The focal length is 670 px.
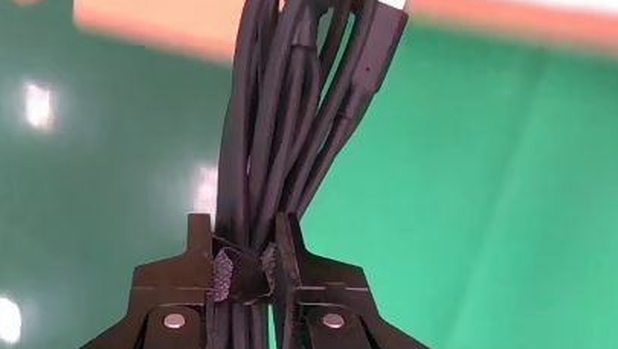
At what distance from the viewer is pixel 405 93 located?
34.1 centimetres

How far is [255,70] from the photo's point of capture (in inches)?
6.27

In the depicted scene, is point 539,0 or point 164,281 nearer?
point 164,281

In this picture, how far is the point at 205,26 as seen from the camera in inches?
14.11

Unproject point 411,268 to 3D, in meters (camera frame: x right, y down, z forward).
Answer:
(0.050, 0.048, 0.347)

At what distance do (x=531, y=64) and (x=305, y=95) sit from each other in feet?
0.601

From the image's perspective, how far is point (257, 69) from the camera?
159 millimetres

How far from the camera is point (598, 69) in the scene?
29.9 centimetres

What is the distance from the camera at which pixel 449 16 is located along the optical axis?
0.323m

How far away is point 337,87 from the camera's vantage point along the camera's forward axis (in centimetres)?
16.0

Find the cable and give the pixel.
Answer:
(289, 142)

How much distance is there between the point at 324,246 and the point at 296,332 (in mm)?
242

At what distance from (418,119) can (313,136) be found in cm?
18.6

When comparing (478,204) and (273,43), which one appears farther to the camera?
(478,204)

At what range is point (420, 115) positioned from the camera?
338 mm

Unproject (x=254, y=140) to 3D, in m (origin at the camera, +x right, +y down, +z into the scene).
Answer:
(-0.014, -0.008, 0.160)

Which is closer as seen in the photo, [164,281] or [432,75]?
[164,281]
